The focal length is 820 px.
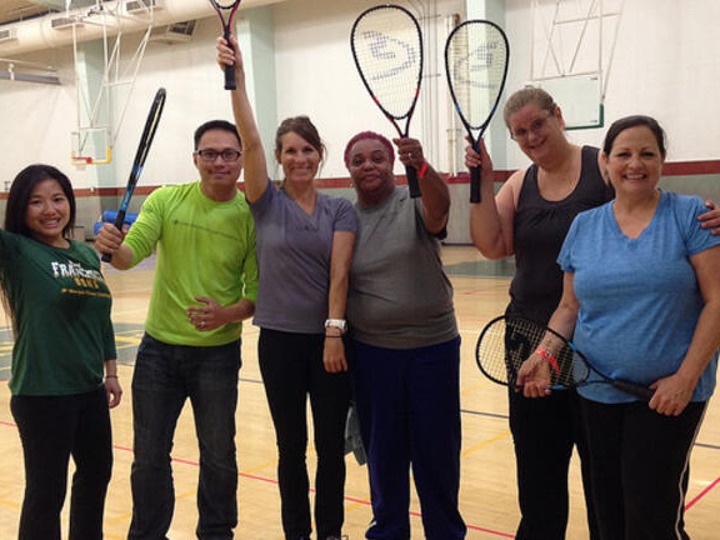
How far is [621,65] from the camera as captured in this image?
1671 centimetres

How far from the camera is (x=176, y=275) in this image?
337 centimetres

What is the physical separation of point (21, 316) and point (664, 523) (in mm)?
2256

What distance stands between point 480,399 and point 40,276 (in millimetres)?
3814

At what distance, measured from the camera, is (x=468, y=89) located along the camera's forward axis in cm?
410

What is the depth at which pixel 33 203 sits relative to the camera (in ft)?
9.79

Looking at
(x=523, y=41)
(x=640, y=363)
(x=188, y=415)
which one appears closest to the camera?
(x=640, y=363)

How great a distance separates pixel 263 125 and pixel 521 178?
19.2 meters

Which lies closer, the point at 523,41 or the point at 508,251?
the point at 508,251

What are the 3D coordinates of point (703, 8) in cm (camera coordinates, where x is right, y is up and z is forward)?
(666, 508, 1563)

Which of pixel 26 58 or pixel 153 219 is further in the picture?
pixel 26 58

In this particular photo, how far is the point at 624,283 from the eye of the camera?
92.9 inches

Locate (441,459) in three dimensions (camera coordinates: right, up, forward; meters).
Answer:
(0.33, -0.77, 3.31)

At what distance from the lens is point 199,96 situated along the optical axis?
23.5 m

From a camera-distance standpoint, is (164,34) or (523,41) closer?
(523,41)

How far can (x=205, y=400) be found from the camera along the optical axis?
3362mm

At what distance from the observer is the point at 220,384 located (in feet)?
11.0

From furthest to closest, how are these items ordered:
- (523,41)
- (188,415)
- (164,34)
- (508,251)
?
(164,34) > (523,41) > (188,415) > (508,251)

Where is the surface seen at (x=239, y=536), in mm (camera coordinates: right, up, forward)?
(-558, -1235, 3797)

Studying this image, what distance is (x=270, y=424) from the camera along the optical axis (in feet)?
18.5

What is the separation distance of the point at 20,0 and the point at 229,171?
24817 millimetres

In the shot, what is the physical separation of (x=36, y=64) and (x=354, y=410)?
86.2 ft

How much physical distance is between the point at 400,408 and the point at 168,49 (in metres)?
22.7
